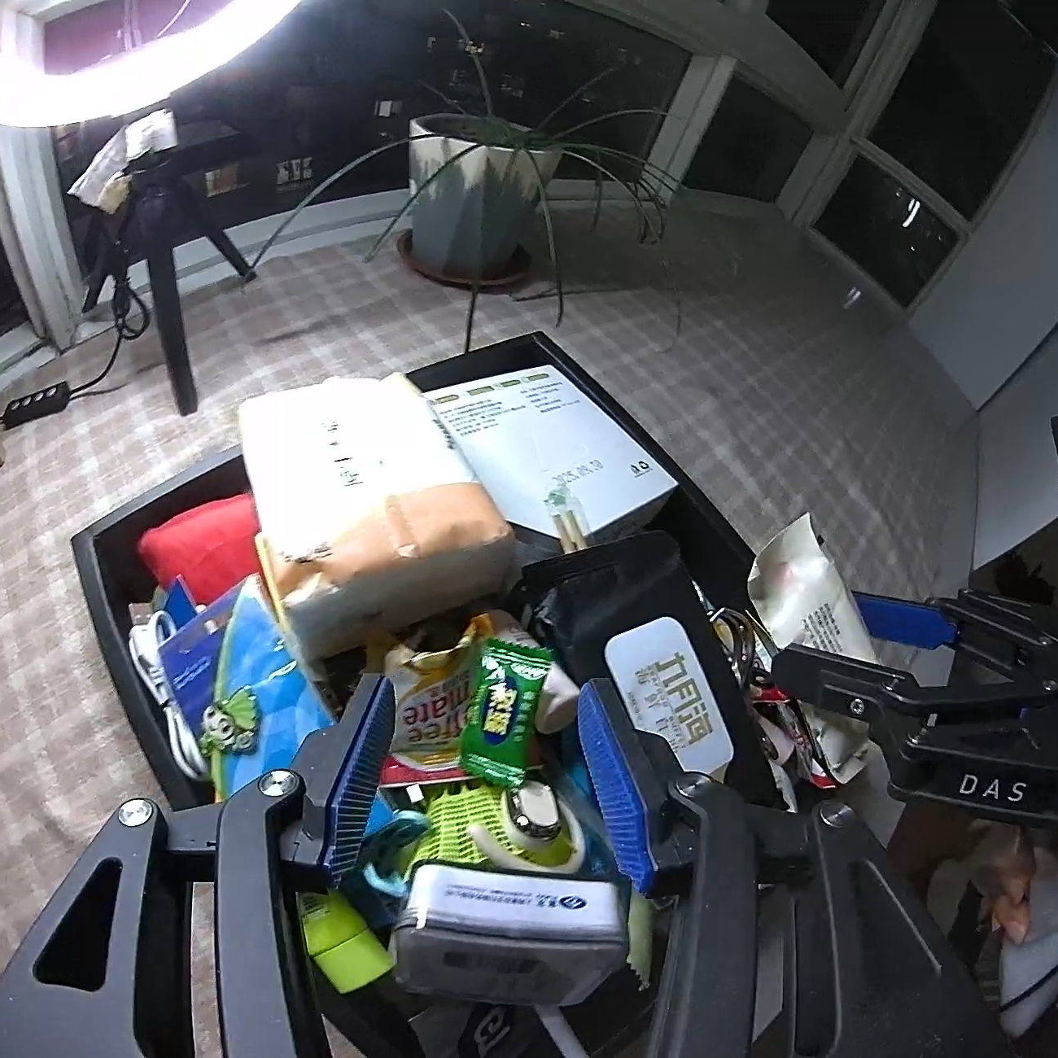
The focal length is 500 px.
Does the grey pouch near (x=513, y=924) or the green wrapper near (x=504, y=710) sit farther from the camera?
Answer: the green wrapper
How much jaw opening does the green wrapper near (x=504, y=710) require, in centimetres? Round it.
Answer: about 2 cm
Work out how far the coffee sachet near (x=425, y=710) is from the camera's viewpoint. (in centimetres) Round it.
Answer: about 17 cm
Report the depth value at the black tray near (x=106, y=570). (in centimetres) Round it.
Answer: about 20 cm
